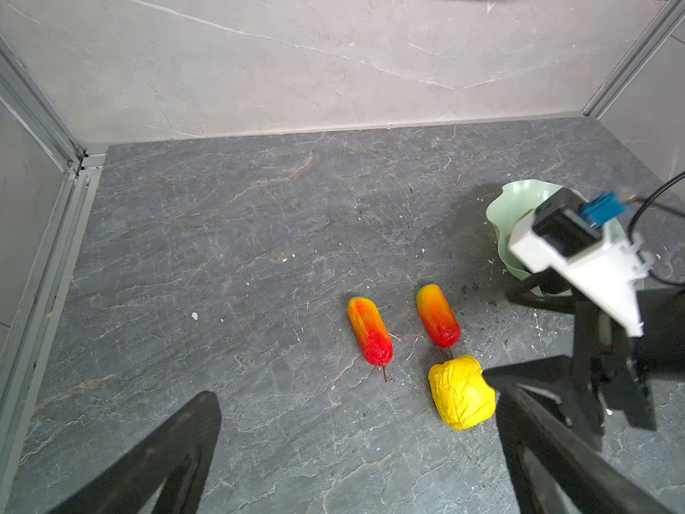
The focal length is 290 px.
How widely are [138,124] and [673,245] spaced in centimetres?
99.4

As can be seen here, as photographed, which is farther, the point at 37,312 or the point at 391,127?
the point at 391,127

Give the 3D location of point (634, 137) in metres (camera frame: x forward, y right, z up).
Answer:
(0.640, 0.702, 0.267)

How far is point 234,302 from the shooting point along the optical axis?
39.1 centimetres

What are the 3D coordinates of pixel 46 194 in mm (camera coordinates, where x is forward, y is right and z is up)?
(474, -460, 92)

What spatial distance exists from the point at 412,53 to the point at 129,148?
537 mm

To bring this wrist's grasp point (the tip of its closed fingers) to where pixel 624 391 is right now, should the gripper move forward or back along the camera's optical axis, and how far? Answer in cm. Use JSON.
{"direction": "forward", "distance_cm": 8.5}

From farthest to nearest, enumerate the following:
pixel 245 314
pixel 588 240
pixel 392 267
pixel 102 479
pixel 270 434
pixel 392 267 > pixel 245 314 > pixel 270 434 > pixel 588 240 > pixel 102 479

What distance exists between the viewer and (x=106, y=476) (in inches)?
2.56

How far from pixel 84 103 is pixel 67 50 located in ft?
0.240

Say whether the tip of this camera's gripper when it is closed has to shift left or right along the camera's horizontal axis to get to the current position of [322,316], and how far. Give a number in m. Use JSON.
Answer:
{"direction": "left", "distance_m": 0.030}

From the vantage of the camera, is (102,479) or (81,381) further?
(81,381)

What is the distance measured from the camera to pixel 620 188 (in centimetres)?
57.3

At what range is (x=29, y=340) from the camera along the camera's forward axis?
37.6 centimetres

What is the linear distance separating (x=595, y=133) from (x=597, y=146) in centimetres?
5.0

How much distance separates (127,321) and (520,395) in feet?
1.406

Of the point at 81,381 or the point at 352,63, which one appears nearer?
the point at 81,381

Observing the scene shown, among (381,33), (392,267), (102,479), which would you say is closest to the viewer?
(102,479)

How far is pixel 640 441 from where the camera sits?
1.091 ft

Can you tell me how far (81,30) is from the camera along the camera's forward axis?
0.409 m

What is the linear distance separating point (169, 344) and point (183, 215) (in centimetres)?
18.9

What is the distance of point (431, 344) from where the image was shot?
14.83 inches

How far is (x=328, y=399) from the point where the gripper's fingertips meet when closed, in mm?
265

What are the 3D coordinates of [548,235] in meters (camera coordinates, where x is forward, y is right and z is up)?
(0.180, 0.135, 0.013)

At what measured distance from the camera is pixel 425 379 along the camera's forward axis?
0.354 m

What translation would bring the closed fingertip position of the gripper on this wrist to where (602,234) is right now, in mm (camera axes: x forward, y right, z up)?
(74, 158, 61)

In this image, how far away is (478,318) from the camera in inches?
15.67
